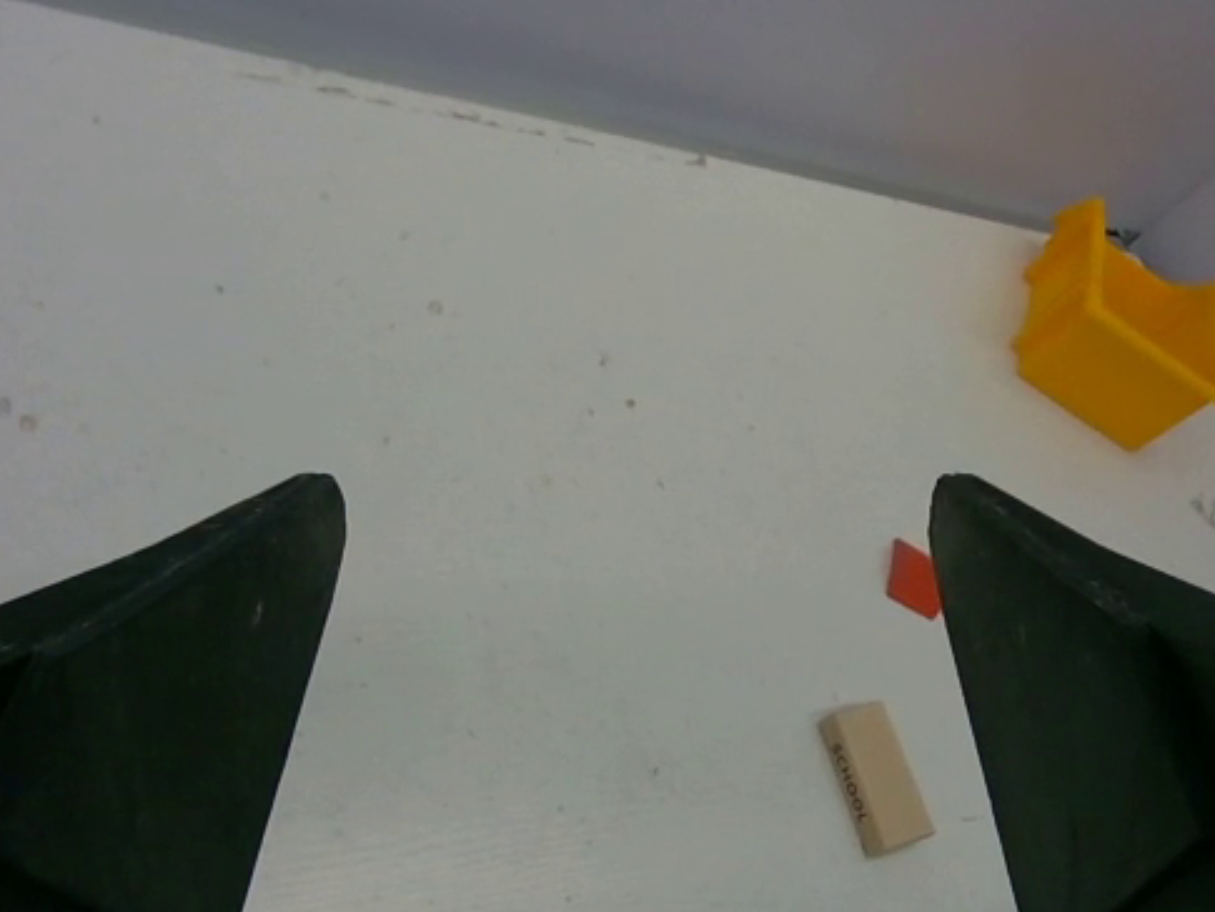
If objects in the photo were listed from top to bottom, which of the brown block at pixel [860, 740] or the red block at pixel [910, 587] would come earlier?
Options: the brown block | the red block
the red block
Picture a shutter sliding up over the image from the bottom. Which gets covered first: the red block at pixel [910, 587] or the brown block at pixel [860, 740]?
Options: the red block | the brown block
the brown block
